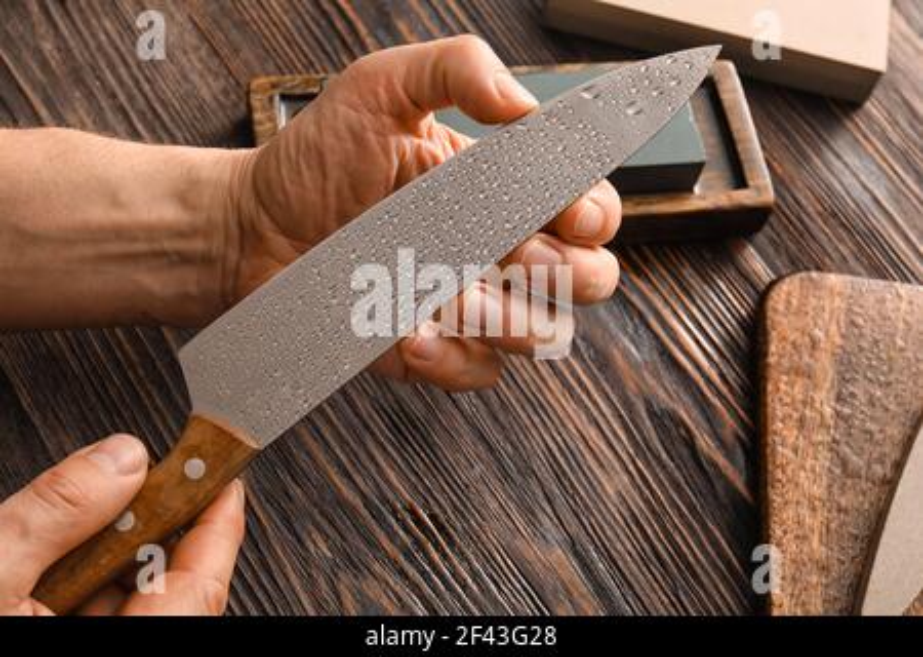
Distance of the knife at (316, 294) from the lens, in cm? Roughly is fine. 59 cm.
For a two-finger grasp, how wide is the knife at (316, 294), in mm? 44 mm.
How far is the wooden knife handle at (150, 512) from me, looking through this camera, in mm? 587 mm.
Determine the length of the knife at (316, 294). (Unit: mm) 319 mm.
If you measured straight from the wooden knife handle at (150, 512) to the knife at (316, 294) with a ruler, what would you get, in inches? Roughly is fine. 4 in.
